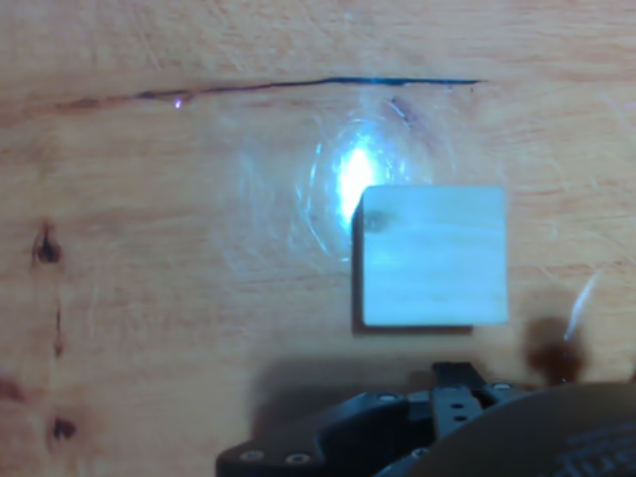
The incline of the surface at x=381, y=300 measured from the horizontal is 8°.
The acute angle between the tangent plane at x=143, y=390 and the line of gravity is 90°.
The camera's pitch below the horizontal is 86°.
